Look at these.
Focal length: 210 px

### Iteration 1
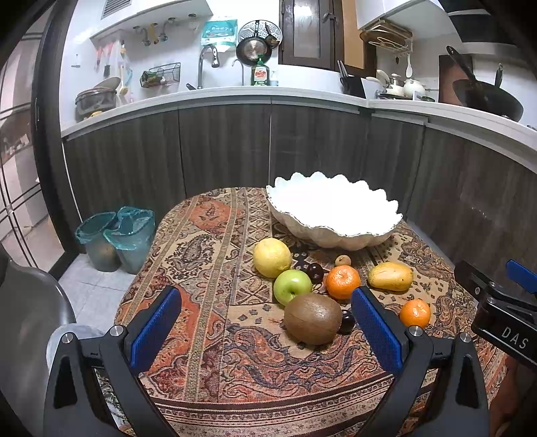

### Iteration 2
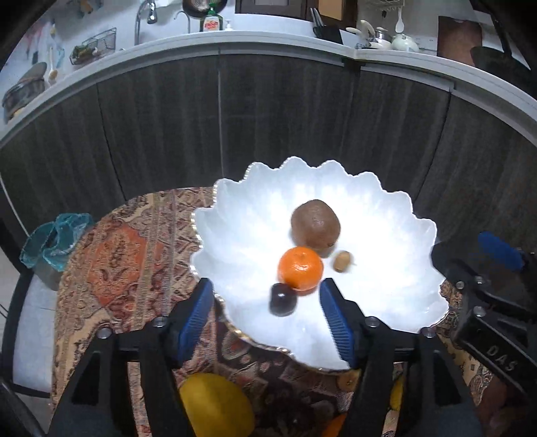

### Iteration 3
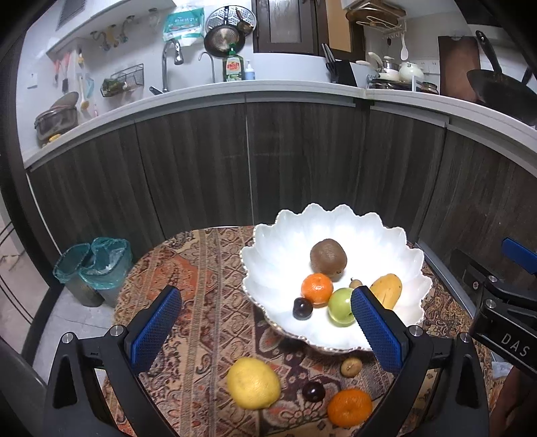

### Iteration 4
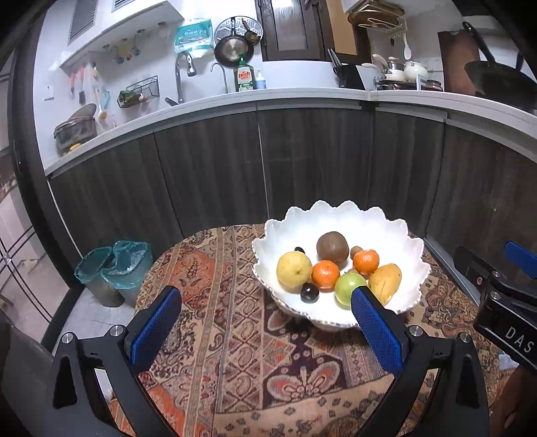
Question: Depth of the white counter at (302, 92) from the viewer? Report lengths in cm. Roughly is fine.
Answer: 59

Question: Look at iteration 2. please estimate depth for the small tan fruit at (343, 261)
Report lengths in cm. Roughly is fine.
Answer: 22

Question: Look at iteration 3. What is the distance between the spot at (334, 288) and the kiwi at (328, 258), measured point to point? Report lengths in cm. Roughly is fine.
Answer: 5

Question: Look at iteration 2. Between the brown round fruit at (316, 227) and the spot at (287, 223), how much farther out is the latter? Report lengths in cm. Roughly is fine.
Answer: 6

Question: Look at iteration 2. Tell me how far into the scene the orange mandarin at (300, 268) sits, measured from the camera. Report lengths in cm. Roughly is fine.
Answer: 19

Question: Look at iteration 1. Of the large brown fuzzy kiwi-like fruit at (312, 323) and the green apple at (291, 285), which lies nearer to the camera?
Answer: large brown fuzzy kiwi-like fruit

